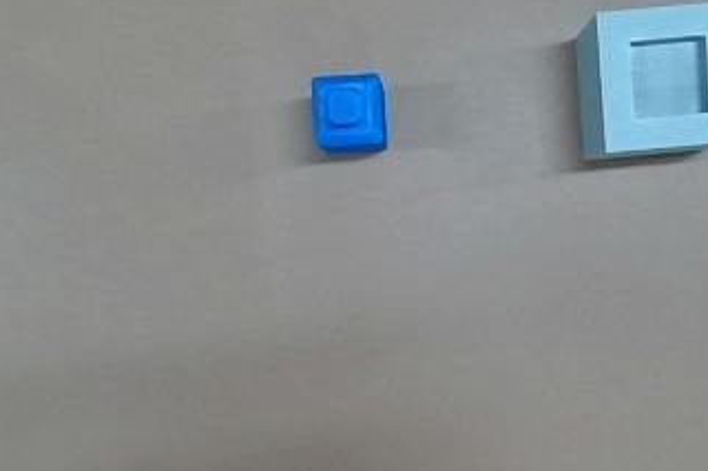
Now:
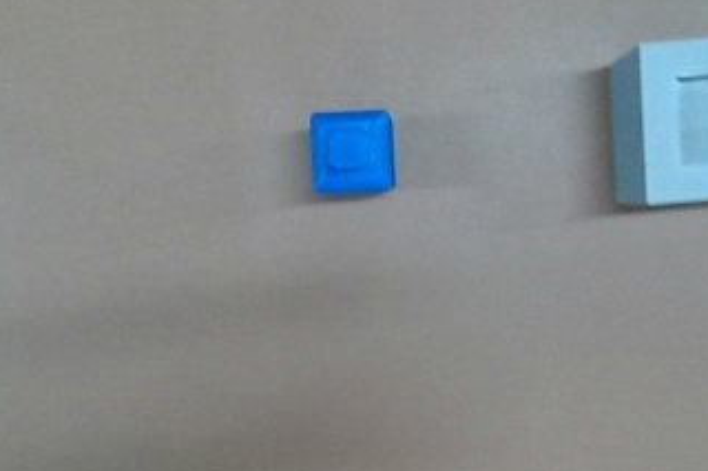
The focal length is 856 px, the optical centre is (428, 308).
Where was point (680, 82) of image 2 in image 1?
[633, 47]
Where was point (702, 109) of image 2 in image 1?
[653, 70]
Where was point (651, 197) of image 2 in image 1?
[610, 146]
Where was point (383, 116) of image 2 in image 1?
[375, 79]
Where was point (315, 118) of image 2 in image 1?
[315, 81]
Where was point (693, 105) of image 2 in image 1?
[645, 66]
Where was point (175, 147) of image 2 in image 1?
[193, 114]
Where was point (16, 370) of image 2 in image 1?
[51, 316]
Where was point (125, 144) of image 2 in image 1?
[148, 113]
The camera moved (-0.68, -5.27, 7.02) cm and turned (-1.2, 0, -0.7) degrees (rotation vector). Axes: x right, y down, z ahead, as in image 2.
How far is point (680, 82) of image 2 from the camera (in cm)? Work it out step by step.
Same point in image 1: (633, 47)
Lens distortion: small
With the camera's turn undone = (633, 47) rotated by (1.2, 0, 0.7) degrees = (638, 30)
Parallax in y = 30 − 82 = -52 px
Pixels from centre = 30 − 308 = -278 px
Depth = (focal length × move down − pixels from centre × move ahead) / parallax = (856 × (-5.27) − (-278) × 7.02) / (-52) = (-4511.12 − (-1951.56)) / (-52) = -2559.56 / (-52) = 49.2 cm
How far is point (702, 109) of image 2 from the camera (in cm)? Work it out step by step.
Same point in image 1: (653, 70)
Lens distortion: small
With the camera's turn undone = (653, 70) rotated by (1.2, 0, 0.7) degrees = (657, 53)
Parallax in y = 53 − 109 = -56 px
Pixels from centre = 53 − 308 = -255 px
Depth = (focal length × move down − pixels from centre × move ahead) / parallax = (856 × (-5.27) − (-255) × 7.02) / (-56) = (-4511.12 − (-1790.1)) / (-56) = -2721.02 / (-56) = 48.6 cm
